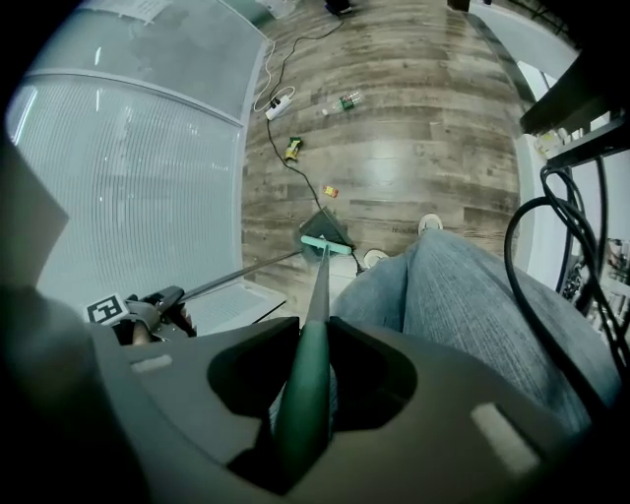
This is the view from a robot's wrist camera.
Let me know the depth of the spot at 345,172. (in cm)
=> 76.6
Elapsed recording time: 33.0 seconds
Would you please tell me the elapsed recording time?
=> The elapsed recording time is 33.0 seconds.
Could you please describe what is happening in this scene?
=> A person in jeans appears to be sweeping a wood-look floor with a green-handled broom and a long-handled dustpan. A plastic bottle and a few small pieces of litter lie on the floor, along with a white power strip and some cables. A translucent partition stands on the left, and black cables hang on the right.
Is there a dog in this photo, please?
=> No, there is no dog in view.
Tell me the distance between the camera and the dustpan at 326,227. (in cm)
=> 85.4
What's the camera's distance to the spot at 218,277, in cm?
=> 109.7
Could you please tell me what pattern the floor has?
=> The floor has a wood-grain plank pattern.
